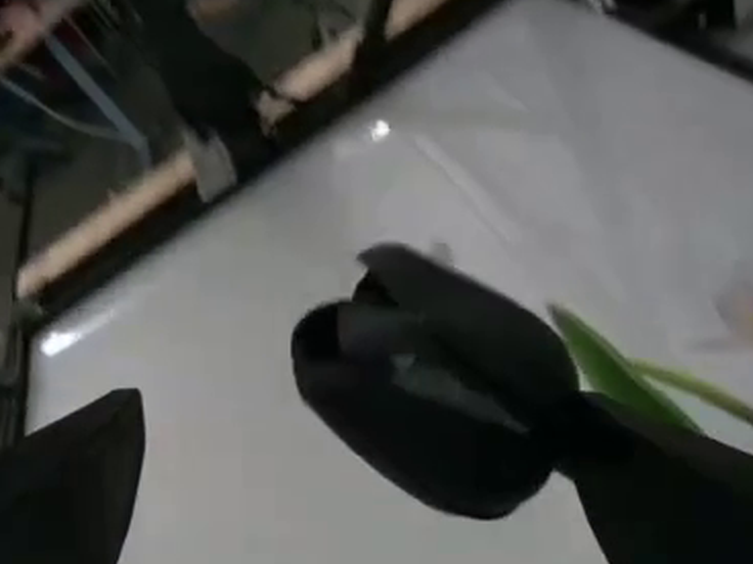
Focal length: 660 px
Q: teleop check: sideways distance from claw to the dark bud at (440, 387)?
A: Right: 1.0 centimeters
